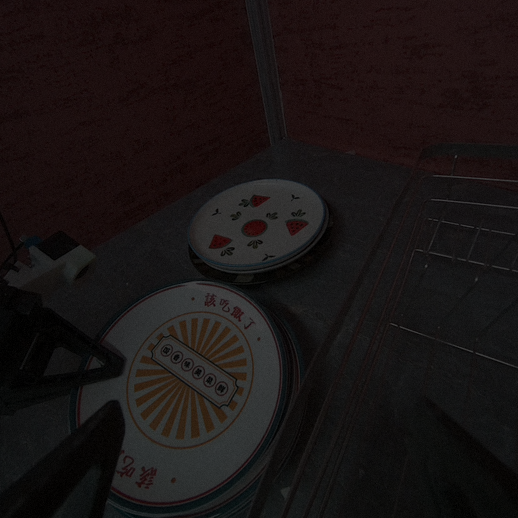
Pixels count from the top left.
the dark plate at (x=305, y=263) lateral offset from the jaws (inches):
right: 2.3
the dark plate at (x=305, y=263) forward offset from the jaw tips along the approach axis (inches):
10.3
